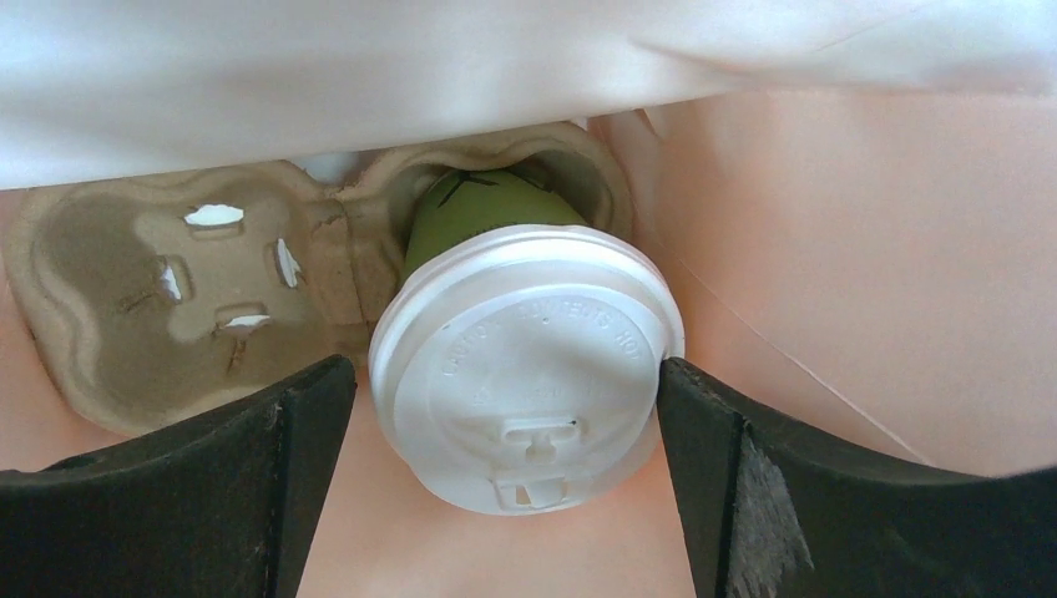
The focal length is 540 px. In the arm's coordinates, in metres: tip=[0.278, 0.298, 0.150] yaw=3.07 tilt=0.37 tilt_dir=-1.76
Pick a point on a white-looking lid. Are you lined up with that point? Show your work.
White-looking lid: pixel (530, 330)
Going straight down, the gripper lands at: (501, 368)
Error right in the image ≈ 0.008 m
Error up in the image ≈ 0.020 m
Image right, in the arm's axes = (cos(yaw), sin(yaw)) = (cos(3.07), sin(3.07)) = (-0.997, 0.072)
Image up, in the arm's axes = (-sin(yaw), cos(yaw)) = (-0.072, -0.997)
Move = error right × image right + error up × image up = 0.008 × (-0.997, 0.072) + 0.020 × (-0.072, -0.997) = (-0.009, -0.019) m
Goal = tip + move = (0.278, 0.298) + (-0.009, -0.019) = (0.269, 0.279) m
Distance to move = √((-0.009)² + (-0.019)²) = 0.021 m
Lined up (within 0.02 m)? 0.021 ≥ 0.02, so no
